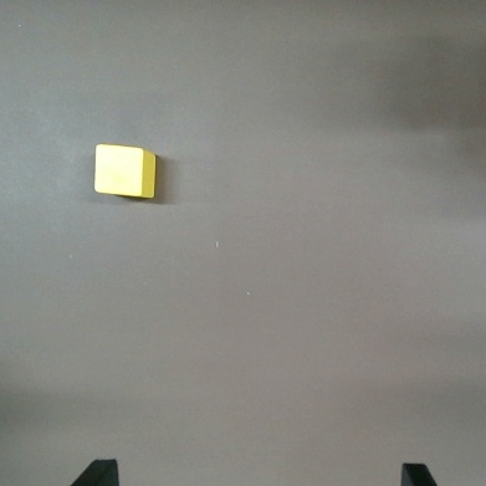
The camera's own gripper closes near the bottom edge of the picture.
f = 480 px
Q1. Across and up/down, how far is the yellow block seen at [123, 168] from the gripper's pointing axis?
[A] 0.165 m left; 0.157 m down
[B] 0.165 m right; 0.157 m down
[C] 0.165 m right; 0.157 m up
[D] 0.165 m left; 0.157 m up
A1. D

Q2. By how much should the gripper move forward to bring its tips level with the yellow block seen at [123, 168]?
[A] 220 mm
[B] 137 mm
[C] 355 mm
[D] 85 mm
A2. C

